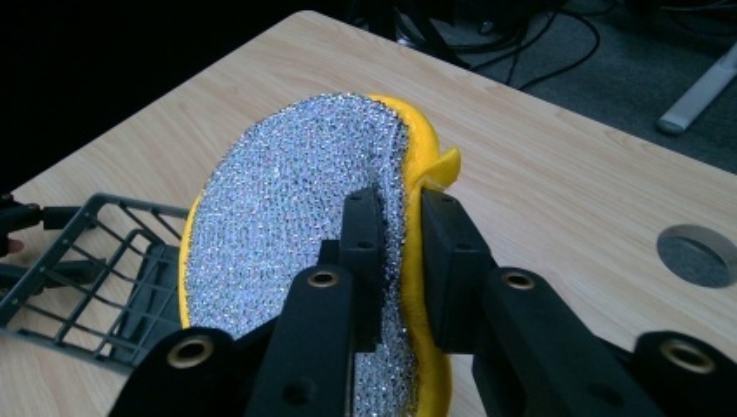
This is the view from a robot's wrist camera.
1. Which one's nearer, pixel (525,254) or pixel (324,223)?
Pixel (324,223)
2. How far is pixel (343,75) from where the picture was taken?
44.8 cm
3. Going by depth from the camera, is the sponge seen at (298,216) the nearer one relative to pixel (628,68)? (Y/N)
Y
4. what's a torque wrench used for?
it's used to tighten bolts or nuts to a specific torque.
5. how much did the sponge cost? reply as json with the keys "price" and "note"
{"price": null, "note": "can't tell the price from a photo"}
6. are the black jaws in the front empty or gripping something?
they're gripping a silvery pad with a yellow edge.
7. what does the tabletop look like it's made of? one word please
wood
